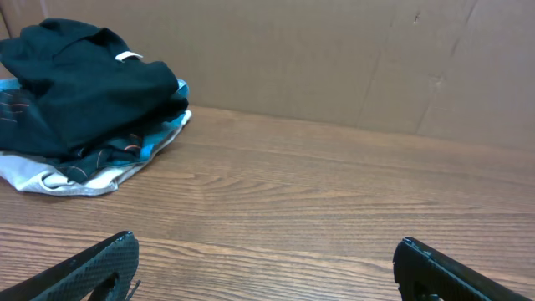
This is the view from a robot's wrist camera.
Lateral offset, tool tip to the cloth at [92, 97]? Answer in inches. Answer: 7.9 in left
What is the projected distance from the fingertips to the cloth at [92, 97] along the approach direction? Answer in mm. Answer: 231 mm
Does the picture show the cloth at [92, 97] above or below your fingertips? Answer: above
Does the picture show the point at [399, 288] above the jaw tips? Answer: no
